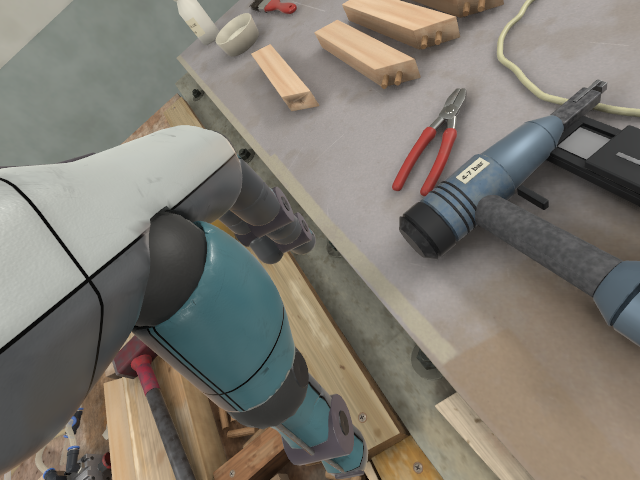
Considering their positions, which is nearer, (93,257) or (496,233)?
(93,257)

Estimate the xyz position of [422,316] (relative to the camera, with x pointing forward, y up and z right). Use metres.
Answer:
(0.398, -0.081, 0.108)

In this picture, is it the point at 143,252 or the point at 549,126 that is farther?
the point at 549,126

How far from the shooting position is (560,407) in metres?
0.31

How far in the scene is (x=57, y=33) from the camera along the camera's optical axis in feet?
6.21

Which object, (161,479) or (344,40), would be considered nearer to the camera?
(161,479)

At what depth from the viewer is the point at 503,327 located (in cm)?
35.6

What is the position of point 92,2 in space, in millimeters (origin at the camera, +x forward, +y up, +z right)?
(1888, 1191, -1141)

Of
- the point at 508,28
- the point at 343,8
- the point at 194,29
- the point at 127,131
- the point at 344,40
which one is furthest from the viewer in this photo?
the point at 127,131

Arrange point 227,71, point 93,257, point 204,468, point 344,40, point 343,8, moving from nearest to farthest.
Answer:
point 93,257 → point 204,468 → point 344,40 → point 343,8 → point 227,71

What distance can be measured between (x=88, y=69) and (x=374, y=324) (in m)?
2.30

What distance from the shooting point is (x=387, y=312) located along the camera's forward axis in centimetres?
45.8

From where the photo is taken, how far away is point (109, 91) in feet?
7.03

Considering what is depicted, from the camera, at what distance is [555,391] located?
12.32 inches

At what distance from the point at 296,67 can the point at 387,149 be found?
36.9 cm

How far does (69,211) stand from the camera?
7.5 centimetres

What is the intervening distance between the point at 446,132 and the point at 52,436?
0.50m

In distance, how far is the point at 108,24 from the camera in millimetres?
1968

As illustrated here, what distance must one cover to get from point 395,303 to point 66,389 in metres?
0.38

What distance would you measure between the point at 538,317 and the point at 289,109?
0.56 m

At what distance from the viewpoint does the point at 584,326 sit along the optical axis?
0.33m

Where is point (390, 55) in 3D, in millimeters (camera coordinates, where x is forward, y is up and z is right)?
(594, 291, 111)

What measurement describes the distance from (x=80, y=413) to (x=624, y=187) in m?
0.78
